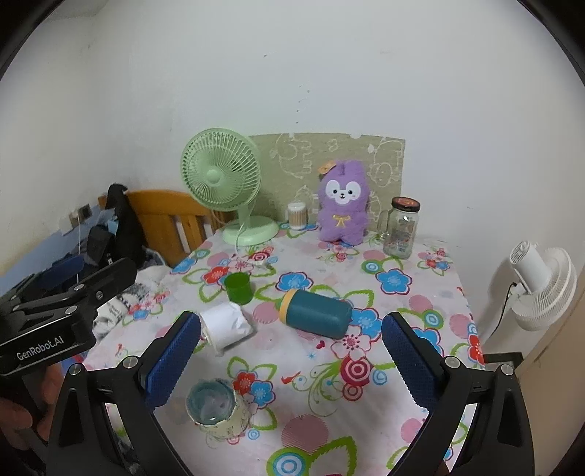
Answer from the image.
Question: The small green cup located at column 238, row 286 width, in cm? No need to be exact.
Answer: roughly 5 centimetres

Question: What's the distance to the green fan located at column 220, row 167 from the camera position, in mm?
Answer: It's about 470 millimetres away.

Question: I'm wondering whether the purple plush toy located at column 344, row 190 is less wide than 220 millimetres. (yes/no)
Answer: yes

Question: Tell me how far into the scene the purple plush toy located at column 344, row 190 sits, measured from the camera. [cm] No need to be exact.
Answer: About 55 centimetres.

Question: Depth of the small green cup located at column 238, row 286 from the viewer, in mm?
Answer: Its depth is about 436 millimetres.

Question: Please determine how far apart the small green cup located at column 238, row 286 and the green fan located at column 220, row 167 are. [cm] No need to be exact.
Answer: 27 centimetres

